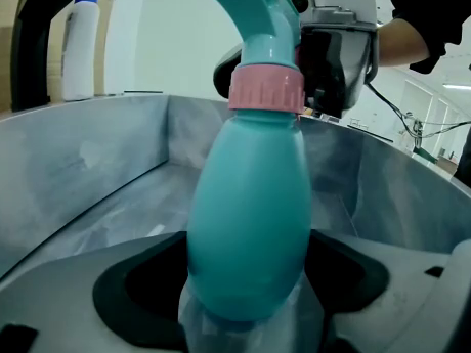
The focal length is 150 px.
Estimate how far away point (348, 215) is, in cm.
20.9
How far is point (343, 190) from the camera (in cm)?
25.0
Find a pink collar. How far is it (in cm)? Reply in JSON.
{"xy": [266, 88], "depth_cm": 5.8}
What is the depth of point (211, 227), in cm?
6.1
